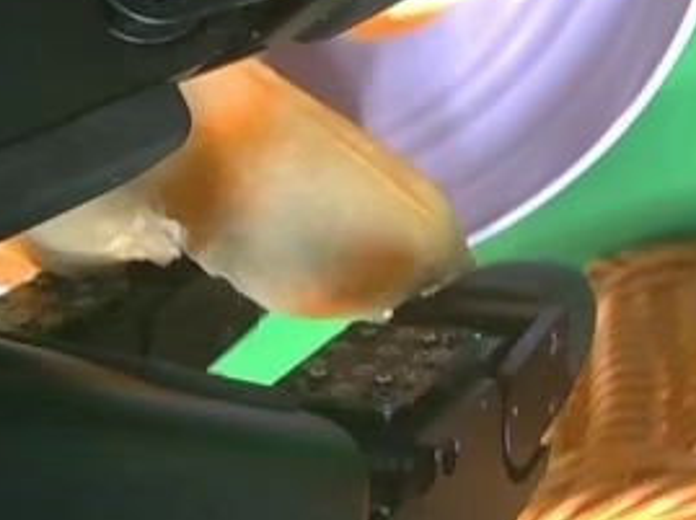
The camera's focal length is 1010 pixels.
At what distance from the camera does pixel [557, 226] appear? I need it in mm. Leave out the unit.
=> 246
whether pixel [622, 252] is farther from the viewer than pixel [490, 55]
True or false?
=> true
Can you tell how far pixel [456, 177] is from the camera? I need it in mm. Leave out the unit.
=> 201
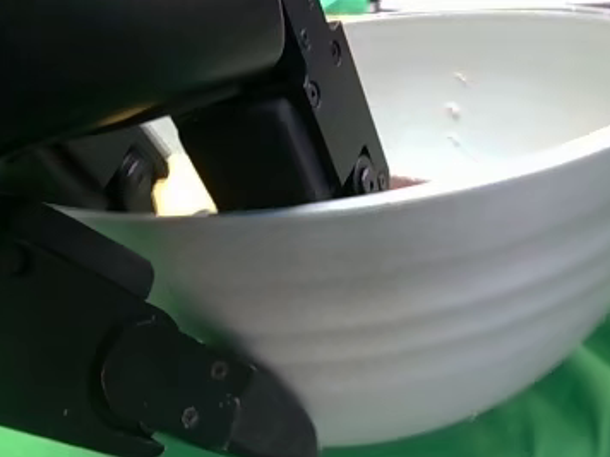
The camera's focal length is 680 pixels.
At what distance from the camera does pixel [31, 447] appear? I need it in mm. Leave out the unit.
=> 194
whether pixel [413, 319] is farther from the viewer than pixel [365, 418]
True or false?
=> false
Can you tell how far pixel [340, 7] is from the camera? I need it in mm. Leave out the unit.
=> 997
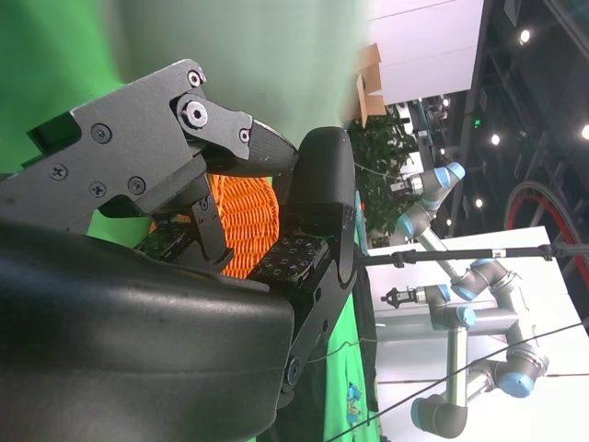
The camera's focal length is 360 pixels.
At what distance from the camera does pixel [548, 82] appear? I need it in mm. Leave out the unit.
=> 3817
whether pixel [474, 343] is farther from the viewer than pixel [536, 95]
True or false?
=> false
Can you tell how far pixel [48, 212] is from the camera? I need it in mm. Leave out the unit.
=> 67
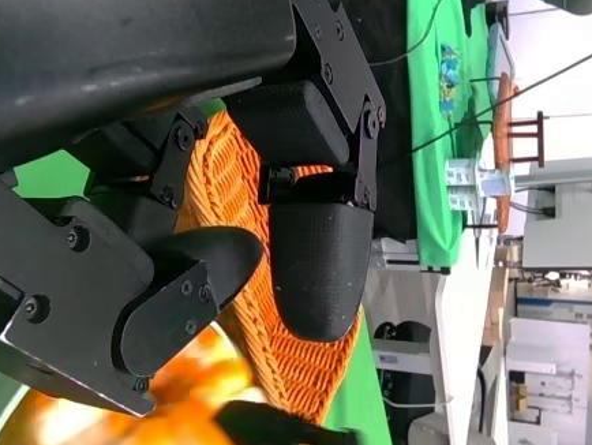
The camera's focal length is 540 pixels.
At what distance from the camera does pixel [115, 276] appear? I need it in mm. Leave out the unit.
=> 96
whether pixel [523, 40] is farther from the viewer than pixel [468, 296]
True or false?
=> true
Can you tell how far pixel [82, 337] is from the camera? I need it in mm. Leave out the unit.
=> 89
